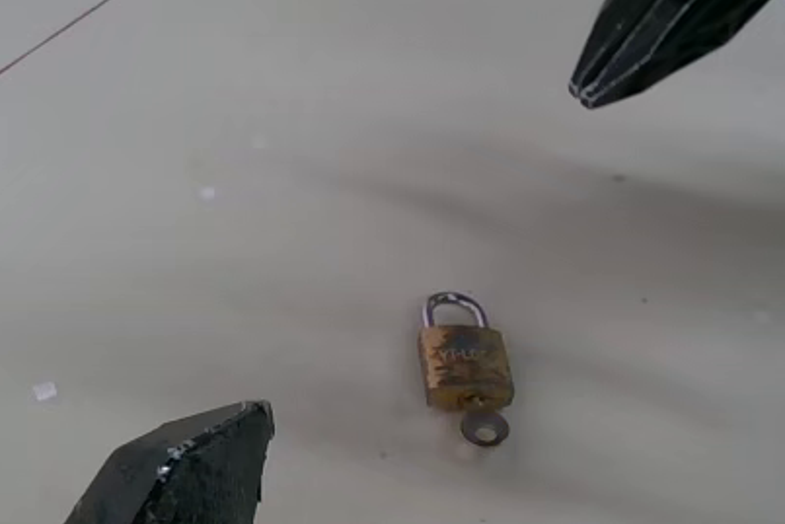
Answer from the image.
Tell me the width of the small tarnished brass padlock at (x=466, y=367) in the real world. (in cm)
Around 2.2 cm across.
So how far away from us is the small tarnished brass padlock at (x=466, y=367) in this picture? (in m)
0.198 m or so.
